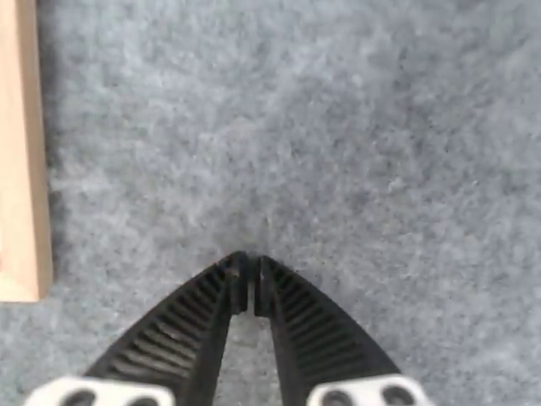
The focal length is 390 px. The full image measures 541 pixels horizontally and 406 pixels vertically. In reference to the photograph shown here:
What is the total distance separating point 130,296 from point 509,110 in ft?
0.407

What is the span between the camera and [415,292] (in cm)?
12.6

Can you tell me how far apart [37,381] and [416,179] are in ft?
0.443

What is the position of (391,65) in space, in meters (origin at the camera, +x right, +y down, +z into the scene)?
(0.033, -0.037, 0.106)

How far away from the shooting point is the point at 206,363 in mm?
86

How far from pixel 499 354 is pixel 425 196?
6.5cm

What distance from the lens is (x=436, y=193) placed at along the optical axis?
11.7cm

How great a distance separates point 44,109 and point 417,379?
144 millimetres

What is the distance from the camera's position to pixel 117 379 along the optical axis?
76 mm

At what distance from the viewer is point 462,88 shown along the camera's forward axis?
109mm

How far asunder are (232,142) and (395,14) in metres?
0.055

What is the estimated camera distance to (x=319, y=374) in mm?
81

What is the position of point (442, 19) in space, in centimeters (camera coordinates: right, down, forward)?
(4.6, -4.9, 10.4)

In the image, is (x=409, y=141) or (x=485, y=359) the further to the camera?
(x=485, y=359)

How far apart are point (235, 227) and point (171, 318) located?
3.3 cm

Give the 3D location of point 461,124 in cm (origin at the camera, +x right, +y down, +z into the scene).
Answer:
(5.5, -2.3, 11.2)

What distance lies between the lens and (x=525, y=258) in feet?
0.411

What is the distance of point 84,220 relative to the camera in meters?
0.112

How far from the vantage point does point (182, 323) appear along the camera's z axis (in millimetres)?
93

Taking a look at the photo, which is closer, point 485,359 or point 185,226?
point 185,226
